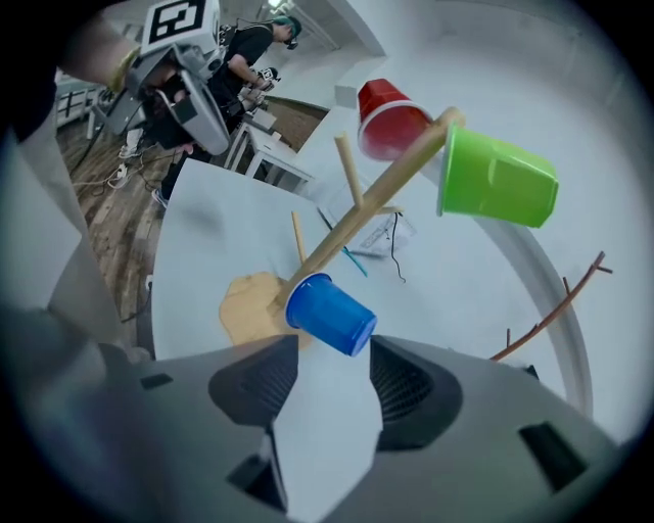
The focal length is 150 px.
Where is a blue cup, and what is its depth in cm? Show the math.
Location: (319, 310)
Endpoints: (315, 336), (346, 294)
Apparent size = √((346 − 315)² + (336 − 294)²) = 52 px
Actual size ≈ 5.0 cm
Distance = focal length × actual size / apparent size = 150 × 5.0 / 52 = 14.4 cm
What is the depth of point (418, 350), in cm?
7.1
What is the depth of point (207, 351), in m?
0.140
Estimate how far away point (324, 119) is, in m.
1.338
